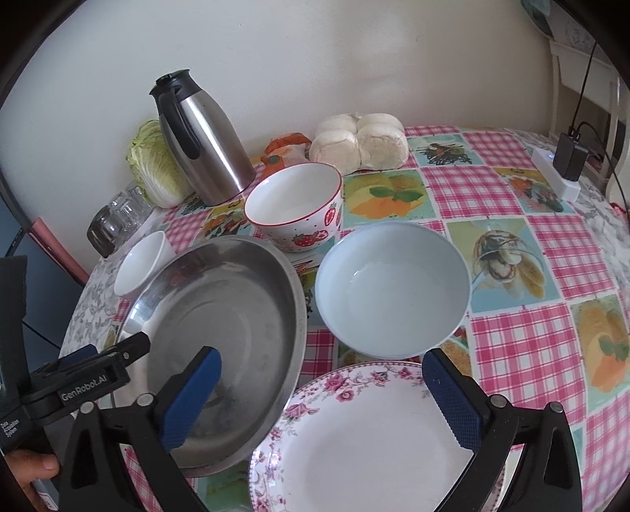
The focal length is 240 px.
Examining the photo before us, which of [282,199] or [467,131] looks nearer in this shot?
[282,199]

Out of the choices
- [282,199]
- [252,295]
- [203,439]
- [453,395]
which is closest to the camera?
[453,395]

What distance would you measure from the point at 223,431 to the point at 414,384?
15.1 centimetres

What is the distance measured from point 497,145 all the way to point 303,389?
50.3 cm

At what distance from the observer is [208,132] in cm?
31.9

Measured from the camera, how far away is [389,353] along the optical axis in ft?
0.46

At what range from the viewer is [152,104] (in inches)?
15.08

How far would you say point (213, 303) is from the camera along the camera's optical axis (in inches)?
9.17

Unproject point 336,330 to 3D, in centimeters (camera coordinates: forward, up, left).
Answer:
(15.7, -3.5, -1.1)

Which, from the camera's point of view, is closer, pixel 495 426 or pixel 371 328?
pixel 495 426

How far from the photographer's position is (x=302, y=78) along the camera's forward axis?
37.6 centimetres

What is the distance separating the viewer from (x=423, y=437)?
0.14 metres

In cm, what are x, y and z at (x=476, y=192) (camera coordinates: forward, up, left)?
(25.8, 11.3, -20.8)

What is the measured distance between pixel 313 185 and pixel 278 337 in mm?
193

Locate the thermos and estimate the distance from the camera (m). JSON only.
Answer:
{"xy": [203, 138], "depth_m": 0.318}

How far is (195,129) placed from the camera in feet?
0.98

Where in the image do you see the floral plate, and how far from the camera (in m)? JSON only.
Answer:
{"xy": [366, 441], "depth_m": 0.146}

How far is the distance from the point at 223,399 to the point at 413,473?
0.524 ft

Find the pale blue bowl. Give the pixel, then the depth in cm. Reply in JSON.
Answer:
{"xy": [392, 288], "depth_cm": 19.1}

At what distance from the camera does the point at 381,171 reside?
13.17 inches
